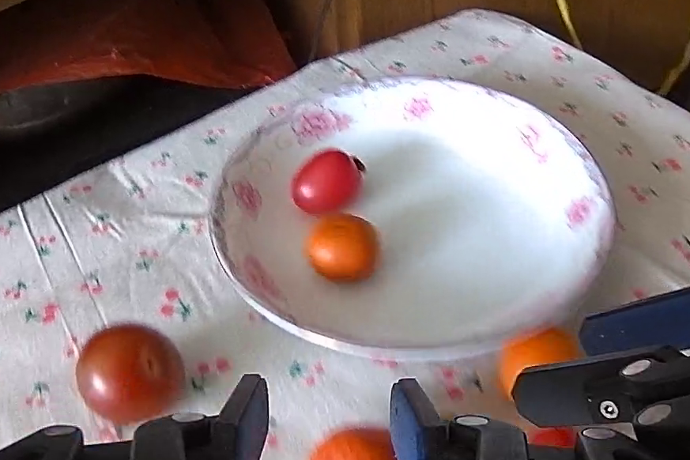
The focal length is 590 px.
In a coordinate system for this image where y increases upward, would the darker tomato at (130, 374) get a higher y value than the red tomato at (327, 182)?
no
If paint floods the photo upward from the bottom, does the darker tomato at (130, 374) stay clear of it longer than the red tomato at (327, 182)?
no
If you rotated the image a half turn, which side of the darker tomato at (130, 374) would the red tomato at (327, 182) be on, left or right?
left
